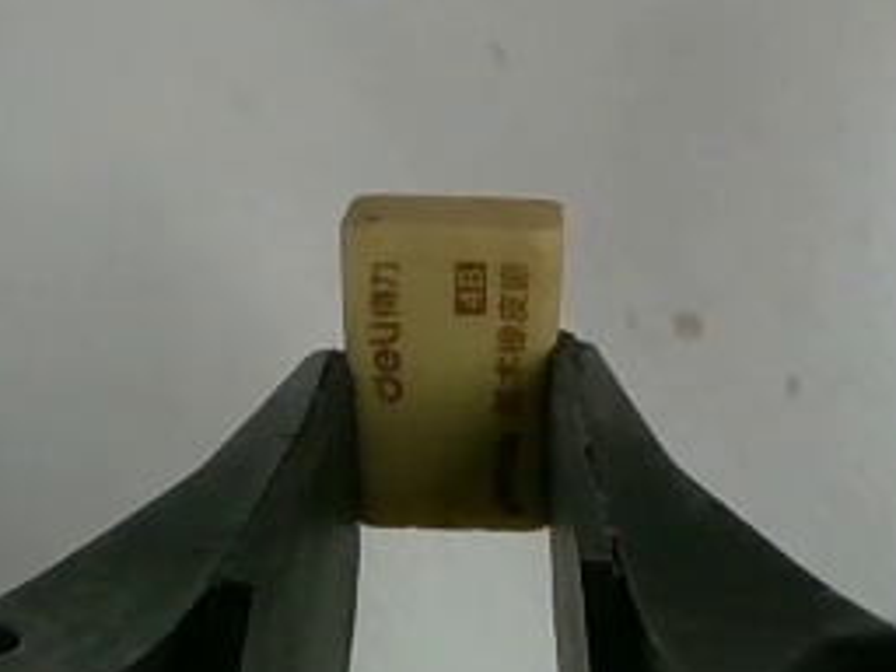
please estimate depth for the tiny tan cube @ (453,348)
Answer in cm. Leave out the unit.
13.8
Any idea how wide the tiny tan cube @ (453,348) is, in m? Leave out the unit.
0.021
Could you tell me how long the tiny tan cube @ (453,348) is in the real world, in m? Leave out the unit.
0.034
